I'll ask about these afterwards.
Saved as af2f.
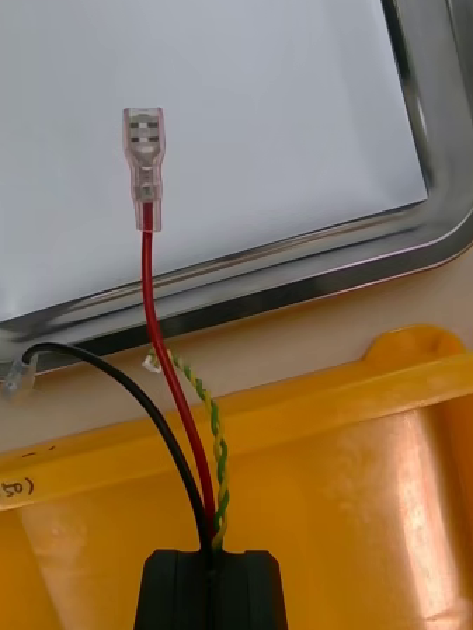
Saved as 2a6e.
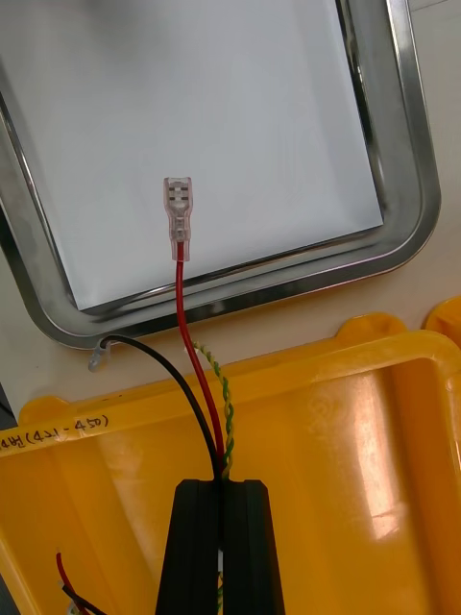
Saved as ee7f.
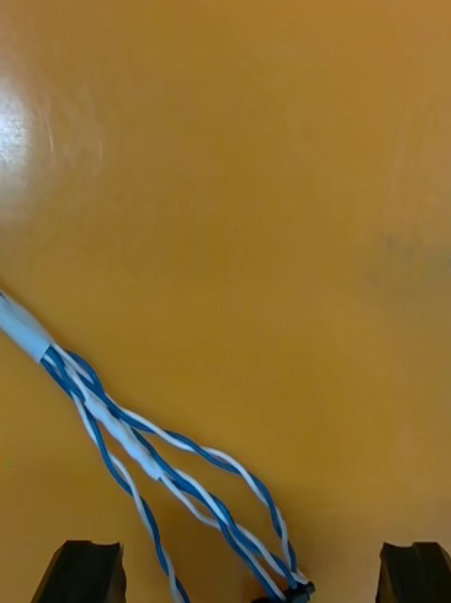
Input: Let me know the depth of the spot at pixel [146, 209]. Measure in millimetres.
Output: 115 mm.
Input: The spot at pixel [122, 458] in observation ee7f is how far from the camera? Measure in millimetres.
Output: 123 mm.
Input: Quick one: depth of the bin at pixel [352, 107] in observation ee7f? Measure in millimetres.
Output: 111 mm.
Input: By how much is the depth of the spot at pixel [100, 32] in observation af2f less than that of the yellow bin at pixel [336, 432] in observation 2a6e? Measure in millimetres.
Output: 44 mm.
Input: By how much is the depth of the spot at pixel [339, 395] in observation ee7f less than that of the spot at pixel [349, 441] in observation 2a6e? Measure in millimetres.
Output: 157 mm.
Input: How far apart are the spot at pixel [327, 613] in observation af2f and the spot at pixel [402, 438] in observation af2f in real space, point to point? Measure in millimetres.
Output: 108 mm.
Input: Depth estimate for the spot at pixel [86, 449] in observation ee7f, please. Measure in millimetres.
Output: 123 mm.
